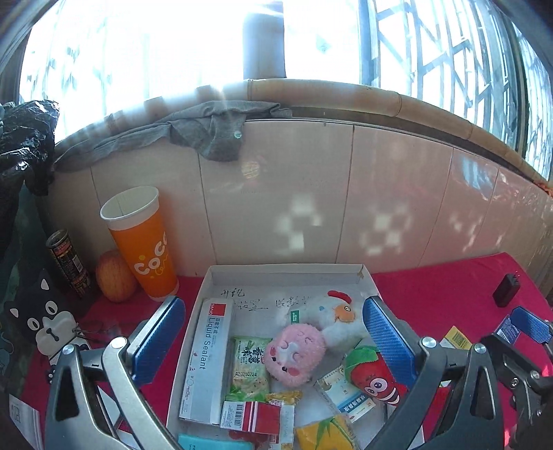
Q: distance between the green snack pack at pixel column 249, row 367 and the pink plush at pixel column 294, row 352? The direct distance between the green snack pack at pixel column 249, row 367 and the pink plush at pixel column 294, row 352 works out to 0.067 m.
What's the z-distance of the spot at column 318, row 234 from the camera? The depth of the spot at column 318, row 234 is 0.318 m.
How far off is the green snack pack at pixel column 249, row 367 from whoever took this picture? The range from the camera to the green snack pack at pixel column 249, row 367 is 0.214 m.
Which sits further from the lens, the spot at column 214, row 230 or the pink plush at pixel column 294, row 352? Looking at the pink plush at pixel column 294, row 352 and the spot at column 214, row 230, the one further back is the spot at column 214, row 230.
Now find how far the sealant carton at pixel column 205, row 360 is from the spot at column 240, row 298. The spot at column 240, row 298 and the sealant carton at pixel column 205, row 360 sit about 0.125 m from each other.
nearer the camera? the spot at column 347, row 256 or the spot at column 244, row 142 Between the spot at column 347, row 256 and the spot at column 244, row 142, the one more in the foreground is the spot at column 244, row 142.
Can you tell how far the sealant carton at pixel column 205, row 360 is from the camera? The camera is separated from the sealant carton at pixel column 205, row 360 by 0.201 m.
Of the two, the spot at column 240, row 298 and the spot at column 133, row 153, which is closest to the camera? Measured from the camera, the closer of the spot at column 240, row 298 and the spot at column 133, row 153 is the spot at column 133, row 153.
